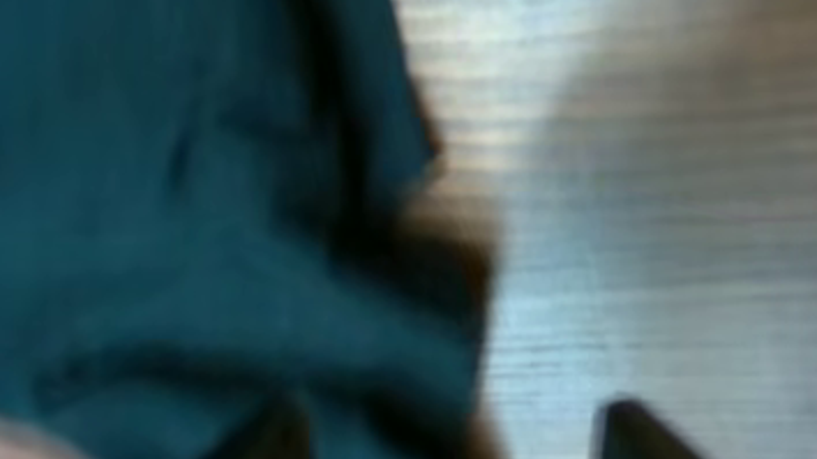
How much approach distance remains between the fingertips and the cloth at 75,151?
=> 3.6 inches
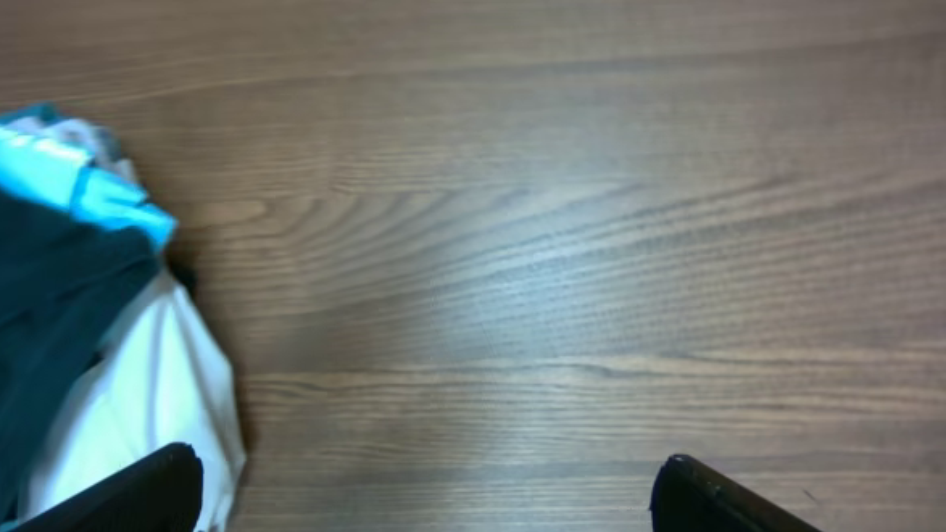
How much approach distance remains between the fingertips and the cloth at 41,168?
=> 7.0 inches
